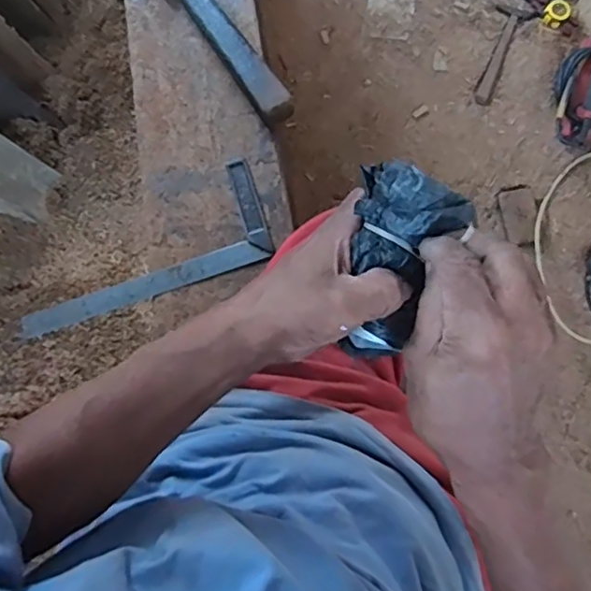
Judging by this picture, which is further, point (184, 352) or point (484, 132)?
point (484, 132)

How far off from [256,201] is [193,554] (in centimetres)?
45.2

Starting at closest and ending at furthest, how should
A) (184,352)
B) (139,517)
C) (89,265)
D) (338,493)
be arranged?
(184,352) < (139,517) < (338,493) < (89,265)

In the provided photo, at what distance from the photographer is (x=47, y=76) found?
4.097 ft

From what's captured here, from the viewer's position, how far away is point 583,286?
1.272m

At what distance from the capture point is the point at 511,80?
1.400 meters

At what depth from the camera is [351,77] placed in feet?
4.739

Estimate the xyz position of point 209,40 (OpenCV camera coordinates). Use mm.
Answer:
(-113, -335, 770)

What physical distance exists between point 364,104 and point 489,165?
1.093 feet

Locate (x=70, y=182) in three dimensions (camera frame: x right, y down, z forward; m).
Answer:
(-0.445, -0.227, 1.214)

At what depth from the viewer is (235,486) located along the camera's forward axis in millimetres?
496

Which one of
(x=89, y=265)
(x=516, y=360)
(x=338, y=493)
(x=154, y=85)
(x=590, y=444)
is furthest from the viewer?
(x=590, y=444)

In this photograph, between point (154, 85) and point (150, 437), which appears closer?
point (150, 437)

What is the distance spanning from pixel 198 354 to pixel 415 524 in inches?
9.64

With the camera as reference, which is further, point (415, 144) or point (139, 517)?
point (415, 144)

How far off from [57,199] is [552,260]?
3.364 ft

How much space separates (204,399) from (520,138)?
3.908ft

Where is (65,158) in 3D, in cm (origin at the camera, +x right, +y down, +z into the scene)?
(-46.6, -28.1, 123.8)

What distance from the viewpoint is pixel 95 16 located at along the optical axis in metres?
1.351

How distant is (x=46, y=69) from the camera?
1.241m

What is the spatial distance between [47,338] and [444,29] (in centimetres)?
114.6

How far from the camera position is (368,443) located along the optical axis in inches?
21.49

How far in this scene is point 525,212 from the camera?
1.312 metres
